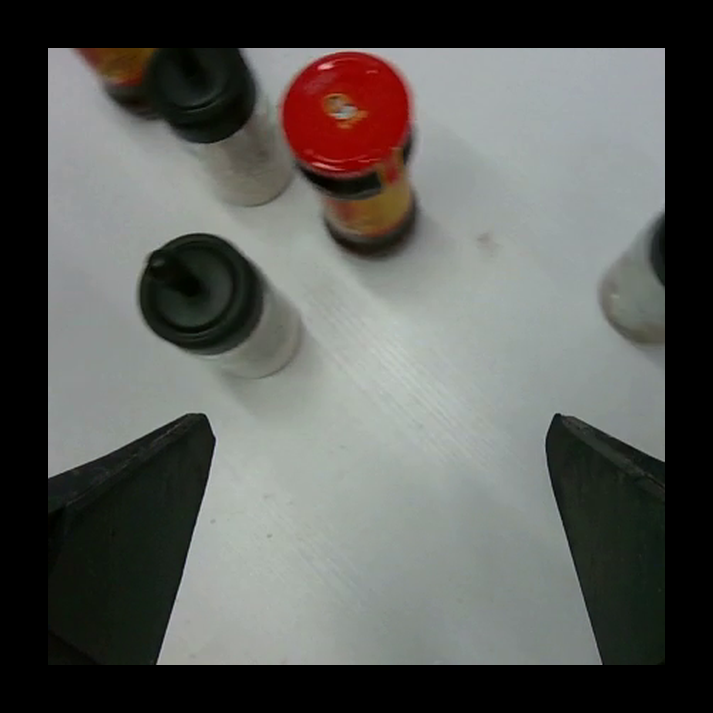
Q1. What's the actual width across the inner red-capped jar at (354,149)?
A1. 5.9 centimeters

